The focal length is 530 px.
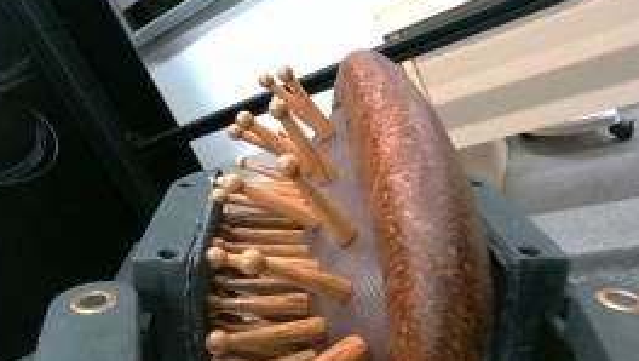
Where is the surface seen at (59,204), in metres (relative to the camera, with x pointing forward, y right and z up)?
(1.353, -0.694, -0.065)

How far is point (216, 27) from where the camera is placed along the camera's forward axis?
4.597 ft

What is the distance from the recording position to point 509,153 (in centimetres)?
187.7

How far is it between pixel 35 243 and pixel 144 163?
1.134 feet

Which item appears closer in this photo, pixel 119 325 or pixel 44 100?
pixel 119 325

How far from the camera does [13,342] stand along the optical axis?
1.230 metres

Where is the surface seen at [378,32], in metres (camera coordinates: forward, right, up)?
(1.260, 0.138, 0.350)

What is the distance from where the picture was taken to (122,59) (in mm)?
1296

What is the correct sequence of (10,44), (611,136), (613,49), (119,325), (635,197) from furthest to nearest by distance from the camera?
(611,136), (635,197), (10,44), (613,49), (119,325)

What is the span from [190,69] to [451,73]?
2.384ft

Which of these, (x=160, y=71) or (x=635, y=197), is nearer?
(x=635, y=197)

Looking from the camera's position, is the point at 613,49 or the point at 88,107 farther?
the point at 88,107

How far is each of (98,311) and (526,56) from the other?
1275 mm

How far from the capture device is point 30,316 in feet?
4.169

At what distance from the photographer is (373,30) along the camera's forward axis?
126.0 centimetres

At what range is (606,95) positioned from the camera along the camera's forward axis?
1201 mm

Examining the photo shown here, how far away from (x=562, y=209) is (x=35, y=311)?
1.427m

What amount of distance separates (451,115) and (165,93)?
0.838 meters

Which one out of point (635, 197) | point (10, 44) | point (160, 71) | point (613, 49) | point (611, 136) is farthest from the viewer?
point (611, 136)

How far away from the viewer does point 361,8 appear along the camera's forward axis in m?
1.246

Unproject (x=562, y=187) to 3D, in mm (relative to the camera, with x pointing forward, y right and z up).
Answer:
(1580, 703, -21)

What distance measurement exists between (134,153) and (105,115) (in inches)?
5.02

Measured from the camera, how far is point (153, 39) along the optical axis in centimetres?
149.2
